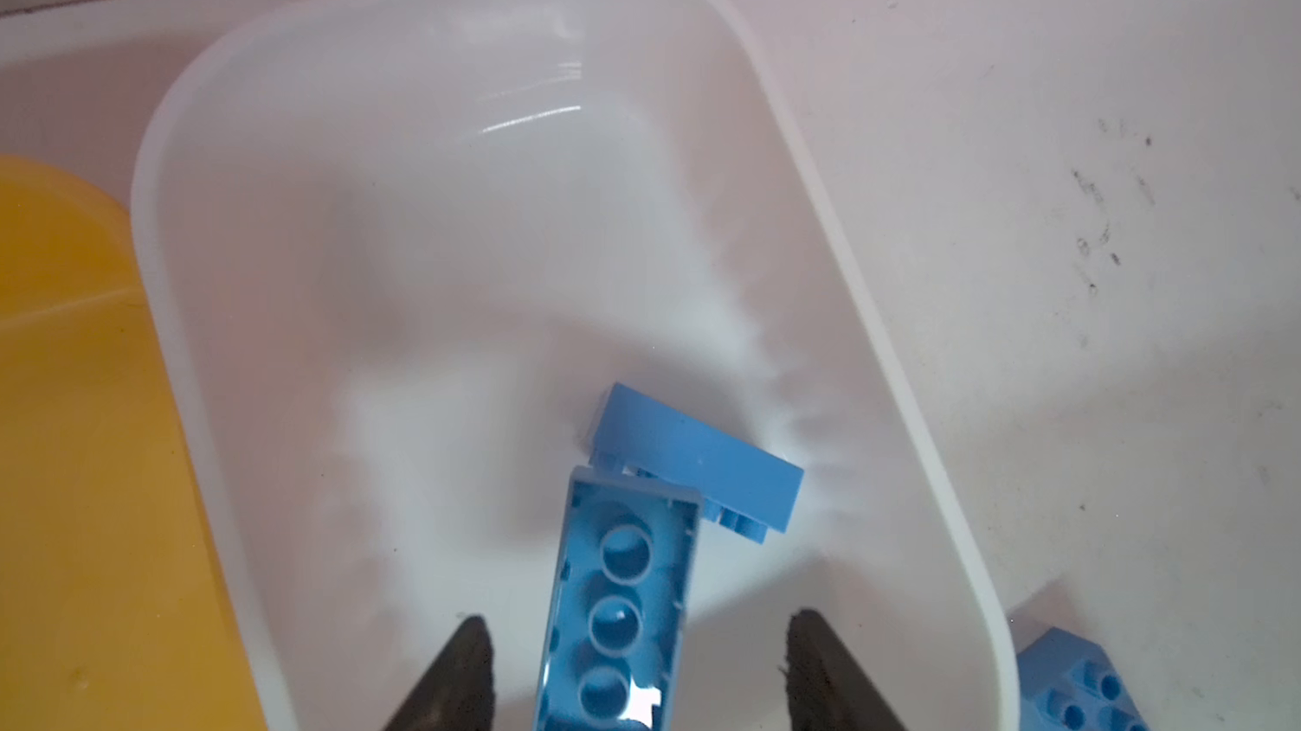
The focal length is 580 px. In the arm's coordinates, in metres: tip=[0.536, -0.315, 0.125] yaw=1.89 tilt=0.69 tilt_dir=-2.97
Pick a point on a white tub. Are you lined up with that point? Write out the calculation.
White tub: at (157, 191)
Spot straight below the gripper: (604, 596)
Offset right in the image ≈ -0.105 m
Offset up in the image ≈ 0.087 m
Image right, in the arm's axes = (cos(yaw), sin(yaw)) = (cos(1.89), sin(1.89)) = (-0.314, 0.949)
Image up, in the arm's axes = (-sin(yaw), cos(yaw)) = (-0.949, -0.314)
Move = offset right * image right + offset up * image up = -0.105 * (-0.314, 0.949) + 0.087 * (-0.949, -0.314) = (-0.050, -0.127) m
Goal = tip + move = (0.536, -0.315) + (-0.050, -0.127) = (0.486, -0.442) m
Distance to move = sqrt((-0.050)^2 + (-0.127)^2) = 0.136 m
Lined up (within 0.02 m)? 0.136 >= 0.02, so no
